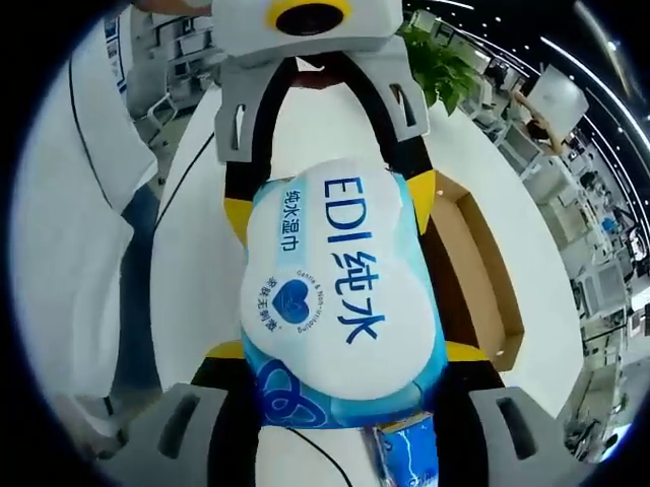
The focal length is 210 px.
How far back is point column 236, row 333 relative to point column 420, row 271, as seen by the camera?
approx. 169 millimeters
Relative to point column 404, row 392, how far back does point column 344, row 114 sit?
approx. 468 millimeters
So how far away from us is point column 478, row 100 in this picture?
approx. 1573 millimeters
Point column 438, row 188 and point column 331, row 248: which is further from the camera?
point column 438, row 188
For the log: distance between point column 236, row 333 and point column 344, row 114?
approx. 592 millimeters
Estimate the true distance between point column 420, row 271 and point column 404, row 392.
approx. 48 millimeters
